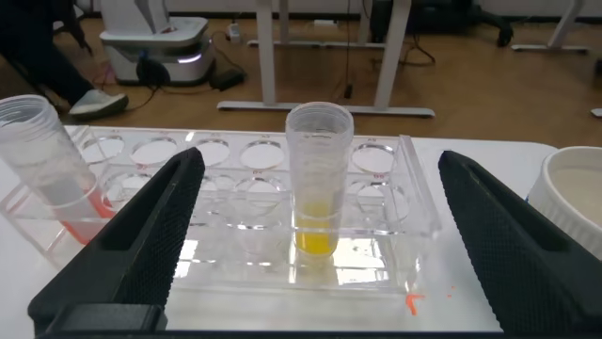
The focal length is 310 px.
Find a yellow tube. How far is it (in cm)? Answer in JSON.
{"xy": [318, 179], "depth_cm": 14.4}
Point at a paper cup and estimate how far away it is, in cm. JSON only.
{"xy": [573, 192], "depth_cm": 16.8}
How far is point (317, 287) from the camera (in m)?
0.205
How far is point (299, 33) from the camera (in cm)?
258.8
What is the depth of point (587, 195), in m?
0.167
